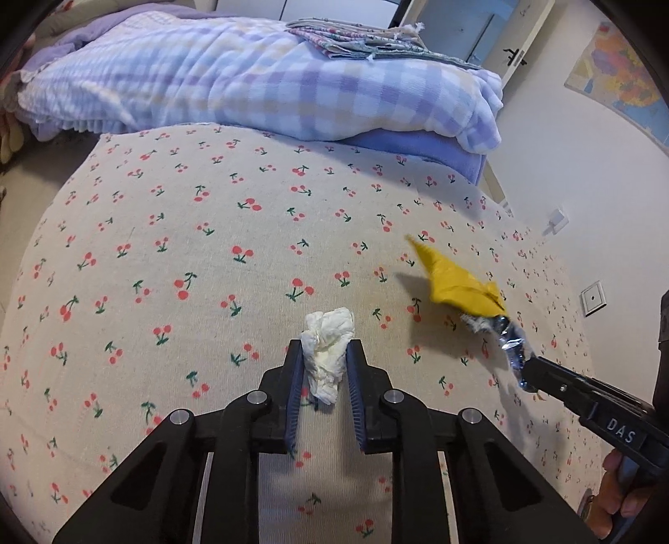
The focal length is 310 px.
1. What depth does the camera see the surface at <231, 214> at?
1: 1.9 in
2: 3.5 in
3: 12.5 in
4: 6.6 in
4
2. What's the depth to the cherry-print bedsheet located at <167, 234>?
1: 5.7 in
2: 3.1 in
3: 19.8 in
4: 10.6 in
1
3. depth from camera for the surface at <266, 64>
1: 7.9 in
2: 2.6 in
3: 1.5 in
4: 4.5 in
1
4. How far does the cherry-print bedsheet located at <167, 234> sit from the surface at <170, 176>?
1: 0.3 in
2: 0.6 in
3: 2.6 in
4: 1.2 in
3
